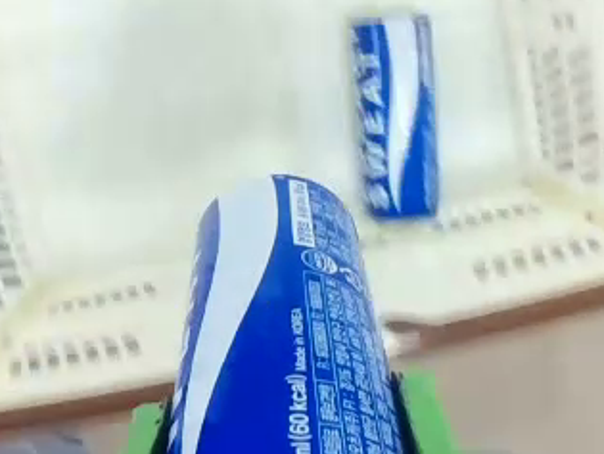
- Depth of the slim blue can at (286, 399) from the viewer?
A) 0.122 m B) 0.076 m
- A)
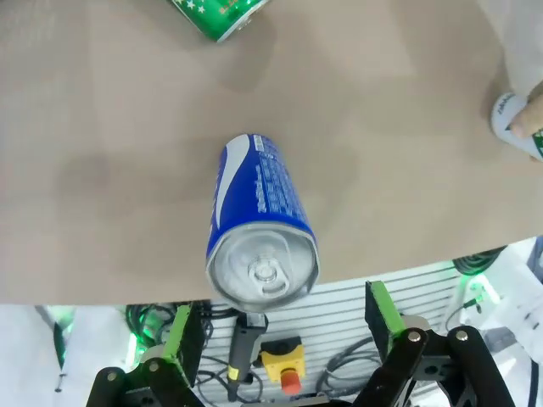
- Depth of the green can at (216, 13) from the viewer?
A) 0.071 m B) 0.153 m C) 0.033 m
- B)
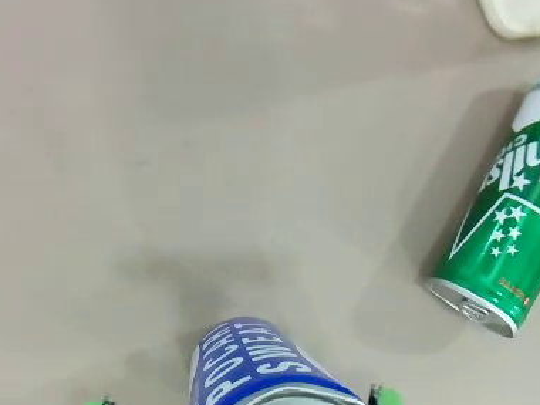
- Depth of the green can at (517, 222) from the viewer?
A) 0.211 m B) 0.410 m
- A)
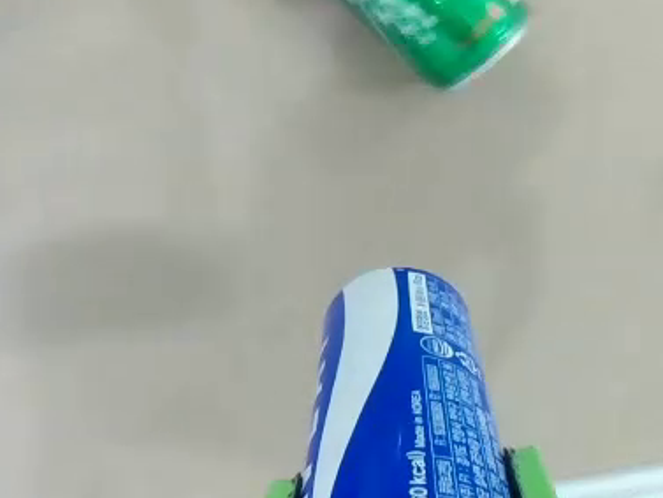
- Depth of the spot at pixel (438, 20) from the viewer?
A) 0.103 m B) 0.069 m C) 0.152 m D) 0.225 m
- D)
